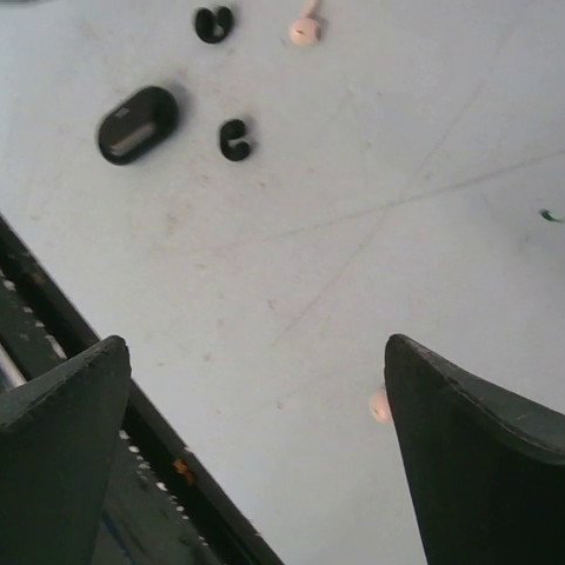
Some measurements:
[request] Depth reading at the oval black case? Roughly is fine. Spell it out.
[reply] thirteen inches
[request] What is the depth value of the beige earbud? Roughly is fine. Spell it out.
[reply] twelve inches
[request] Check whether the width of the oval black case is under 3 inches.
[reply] yes
